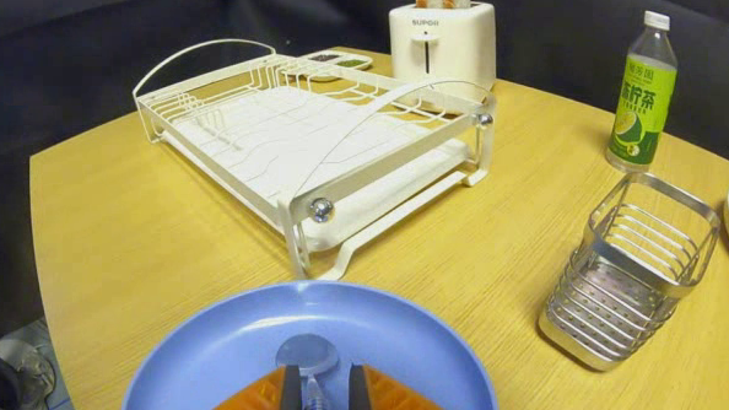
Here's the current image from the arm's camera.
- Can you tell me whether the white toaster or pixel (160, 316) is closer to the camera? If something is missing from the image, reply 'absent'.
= pixel (160, 316)
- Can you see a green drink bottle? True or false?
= True.
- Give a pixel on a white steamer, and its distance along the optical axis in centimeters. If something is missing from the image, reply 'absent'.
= absent
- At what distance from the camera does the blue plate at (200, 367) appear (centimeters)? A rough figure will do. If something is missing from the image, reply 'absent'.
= 20
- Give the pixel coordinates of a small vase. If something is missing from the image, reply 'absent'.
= absent
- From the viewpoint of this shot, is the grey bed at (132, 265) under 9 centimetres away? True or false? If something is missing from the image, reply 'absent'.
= absent
